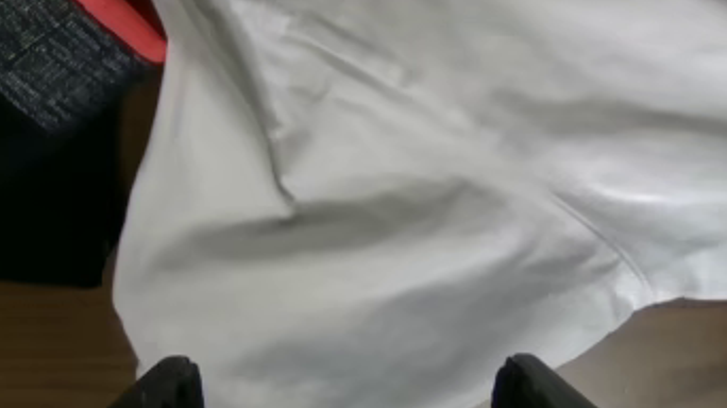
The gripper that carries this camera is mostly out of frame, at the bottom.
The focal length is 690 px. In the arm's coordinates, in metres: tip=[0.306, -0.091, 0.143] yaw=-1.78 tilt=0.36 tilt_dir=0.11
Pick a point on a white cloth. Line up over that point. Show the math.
White cloth: at (592, 7)
Going straight down, the gripper lands at: (396, 199)
Error right in the picture ≈ 0.062 m
Error up in the picture ≈ 0.065 m
Picture right, in the arm's axes = (cos(yaw), sin(yaw)) = (cos(-1.78), sin(-1.78)) = (-0.208, -0.978)
Picture up, in the arm's axes = (-sin(yaw), cos(yaw)) = (0.978, -0.208)
Move = error right × picture right + error up × picture up = 0.062 × (-0.208, -0.978) + 0.065 × (0.978, -0.208) = (0.051, -0.074) m
Target = tip + move = (0.306, -0.091) + (0.051, -0.074) = (0.357, -0.165) m
Distance to move = √(0.051² + (-0.074)²) = 0.090 m
Lined up to begin with (within 0.02 m)? 0.090 ≥ 0.02, so no
